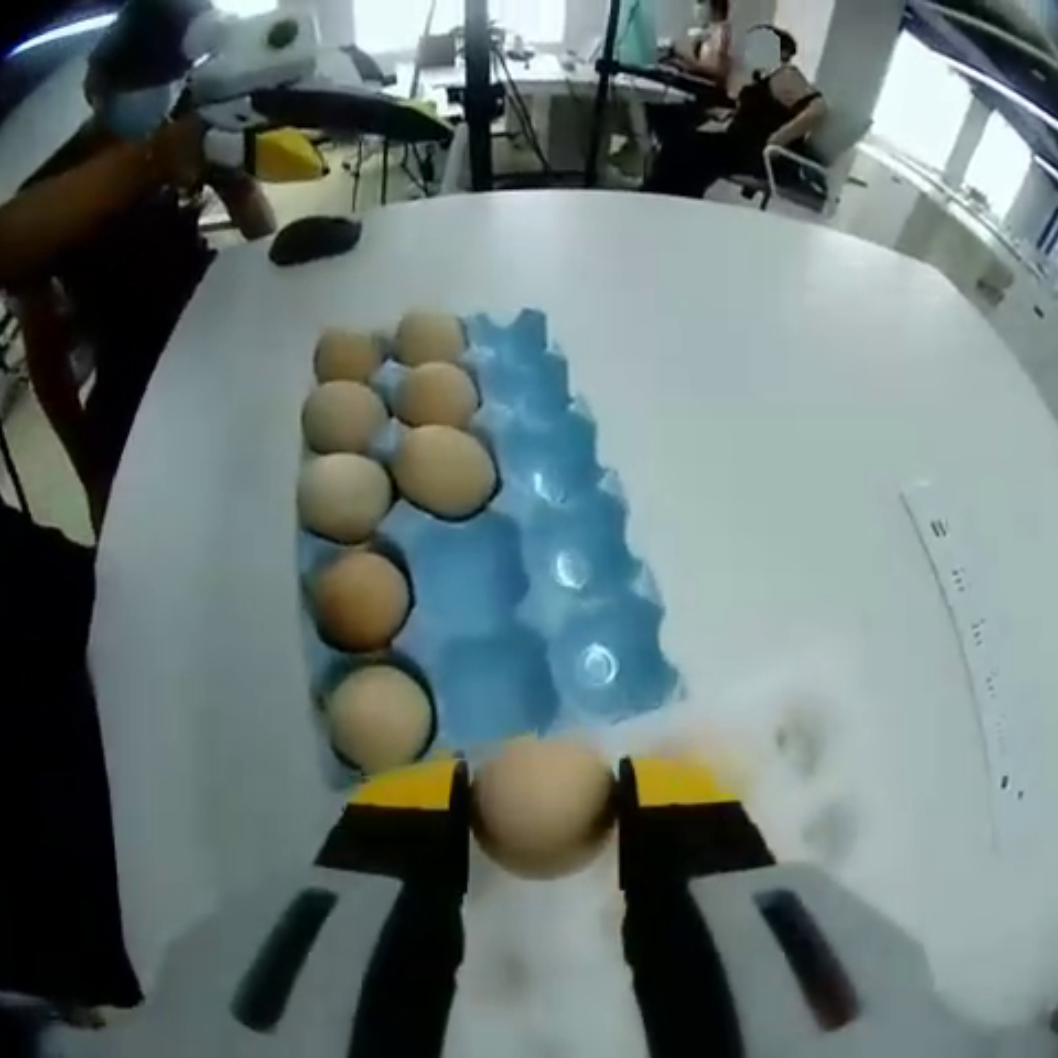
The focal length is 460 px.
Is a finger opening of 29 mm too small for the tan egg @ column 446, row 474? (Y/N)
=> Y.
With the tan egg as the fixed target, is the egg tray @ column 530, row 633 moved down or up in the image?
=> up
